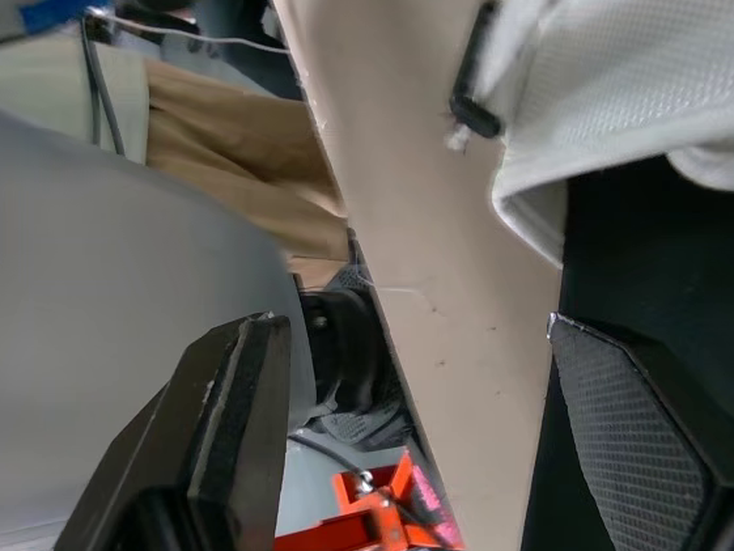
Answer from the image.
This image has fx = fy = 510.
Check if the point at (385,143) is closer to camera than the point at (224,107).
yes
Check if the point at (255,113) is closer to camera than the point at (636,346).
no
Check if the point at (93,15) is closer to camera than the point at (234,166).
yes
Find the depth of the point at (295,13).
30.5 cm
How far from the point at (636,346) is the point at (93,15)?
30.9 cm
